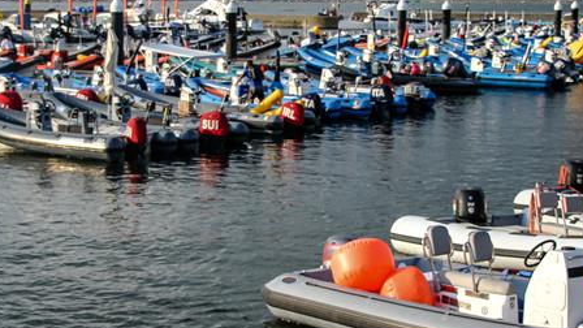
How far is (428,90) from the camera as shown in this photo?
4398 centimetres

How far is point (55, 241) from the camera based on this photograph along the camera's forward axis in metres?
20.5

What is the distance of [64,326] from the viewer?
15.3 metres

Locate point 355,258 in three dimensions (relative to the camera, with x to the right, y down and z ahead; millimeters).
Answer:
(852, 1248, 14132)

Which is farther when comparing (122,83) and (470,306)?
(122,83)

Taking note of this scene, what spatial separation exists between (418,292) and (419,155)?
18.3m

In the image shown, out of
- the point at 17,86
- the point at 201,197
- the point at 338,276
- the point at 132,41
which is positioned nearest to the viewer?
the point at 338,276

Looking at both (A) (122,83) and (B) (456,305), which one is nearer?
(B) (456,305)

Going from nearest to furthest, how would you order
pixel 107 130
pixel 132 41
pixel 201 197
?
1. pixel 201 197
2. pixel 107 130
3. pixel 132 41

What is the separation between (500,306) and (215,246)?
832cm

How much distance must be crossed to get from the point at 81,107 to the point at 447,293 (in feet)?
76.4

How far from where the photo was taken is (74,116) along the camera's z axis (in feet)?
101

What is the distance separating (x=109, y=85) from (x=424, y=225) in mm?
16566

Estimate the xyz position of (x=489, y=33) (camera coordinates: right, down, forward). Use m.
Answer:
(14.44, -9.51, 77.98)

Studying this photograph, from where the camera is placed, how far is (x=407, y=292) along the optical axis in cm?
1357

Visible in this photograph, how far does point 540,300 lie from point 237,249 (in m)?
8.50

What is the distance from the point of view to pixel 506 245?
15.4 m

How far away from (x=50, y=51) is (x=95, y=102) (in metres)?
24.1

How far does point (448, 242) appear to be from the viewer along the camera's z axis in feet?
45.2

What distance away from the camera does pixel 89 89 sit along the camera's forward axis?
38.2m

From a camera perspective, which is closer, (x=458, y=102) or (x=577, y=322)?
(x=577, y=322)

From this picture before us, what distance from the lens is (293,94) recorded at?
3882 centimetres

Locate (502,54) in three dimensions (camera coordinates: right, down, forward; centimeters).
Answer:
(1125, -585, 5699)
